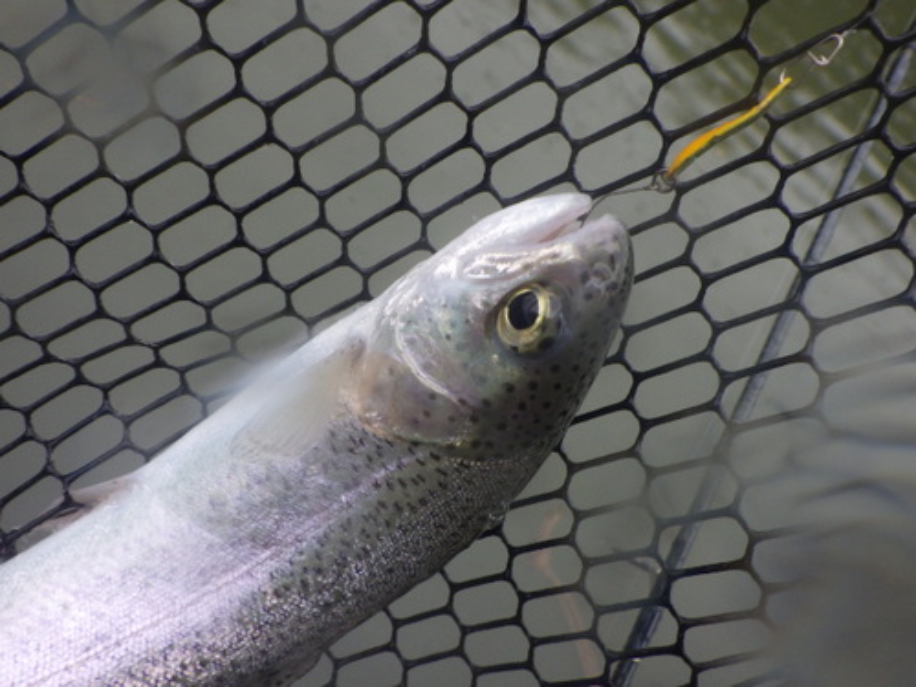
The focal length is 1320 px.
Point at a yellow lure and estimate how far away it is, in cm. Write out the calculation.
Position in the image: (720, 134)
Edge pixels: (662, 178), (790, 81)
Size in the image = √((790 - 662)² + (178 - 81)²) = 161 px
Physical size ≈ 3.0 cm
Distance = focal length × physical size / size in the image = 1320 × 3.0 / 161 = 24.6 cm
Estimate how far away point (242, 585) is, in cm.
24.3
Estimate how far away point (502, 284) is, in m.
0.240
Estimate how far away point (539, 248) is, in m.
0.239
